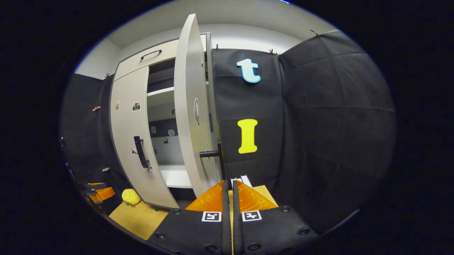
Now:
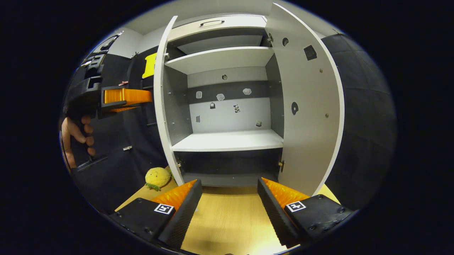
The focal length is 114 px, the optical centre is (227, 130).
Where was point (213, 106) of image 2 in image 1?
[166, 141]
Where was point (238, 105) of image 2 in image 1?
hidden
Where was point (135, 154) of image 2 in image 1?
[112, 174]
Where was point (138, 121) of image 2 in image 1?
[112, 146]
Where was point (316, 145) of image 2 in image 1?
hidden
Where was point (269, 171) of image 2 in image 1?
hidden
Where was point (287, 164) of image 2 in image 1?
hidden
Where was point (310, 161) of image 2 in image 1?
hidden
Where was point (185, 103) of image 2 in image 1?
hidden
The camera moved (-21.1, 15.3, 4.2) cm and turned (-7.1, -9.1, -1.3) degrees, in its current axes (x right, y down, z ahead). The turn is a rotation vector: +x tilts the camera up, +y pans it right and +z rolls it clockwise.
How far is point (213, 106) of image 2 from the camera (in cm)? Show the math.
Match in image 1: (166, 141)
Lens distortion: too large to triangulate
Estimated depth ≈ 68.8 cm
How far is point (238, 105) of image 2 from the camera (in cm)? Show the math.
Match in image 1: hidden, so can't triangulate
Estimated depth ≈ 66.9 cm
